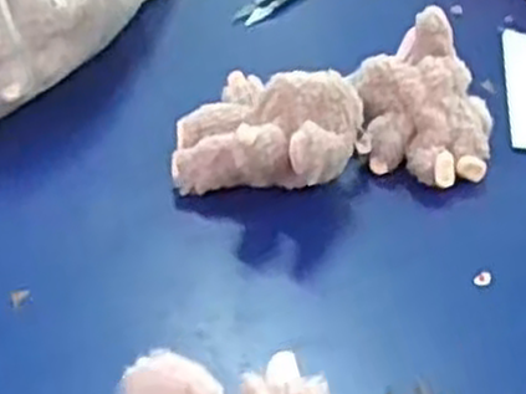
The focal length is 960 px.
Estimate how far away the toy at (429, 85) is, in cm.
67.9
